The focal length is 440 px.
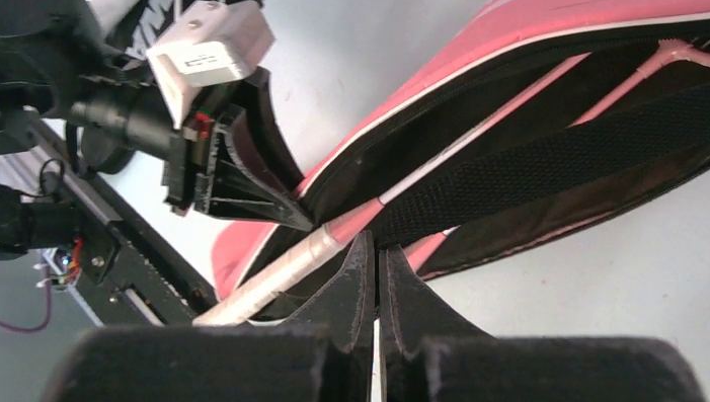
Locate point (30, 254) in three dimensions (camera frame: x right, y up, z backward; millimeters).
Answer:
(-497, -82, -700)

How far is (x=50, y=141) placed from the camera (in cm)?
69.1

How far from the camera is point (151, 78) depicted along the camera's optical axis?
0.276 m

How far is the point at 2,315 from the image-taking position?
731mm

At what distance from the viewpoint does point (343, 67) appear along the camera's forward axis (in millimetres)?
451

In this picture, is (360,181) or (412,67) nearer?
(360,181)

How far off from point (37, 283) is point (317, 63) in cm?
56.1

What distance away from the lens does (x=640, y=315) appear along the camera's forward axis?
0.321 metres

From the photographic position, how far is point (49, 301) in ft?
2.204

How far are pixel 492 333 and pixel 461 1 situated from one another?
305 mm

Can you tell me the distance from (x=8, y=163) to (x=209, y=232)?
0.452 metres

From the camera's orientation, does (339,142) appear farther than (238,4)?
Yes

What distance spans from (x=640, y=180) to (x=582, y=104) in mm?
71

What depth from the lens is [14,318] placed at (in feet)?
2.343

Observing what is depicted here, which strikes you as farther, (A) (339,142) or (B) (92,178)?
(B) (92,178)

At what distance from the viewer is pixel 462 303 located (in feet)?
1.268

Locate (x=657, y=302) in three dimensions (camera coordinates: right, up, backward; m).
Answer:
(0.230, -0.077, -0.316)
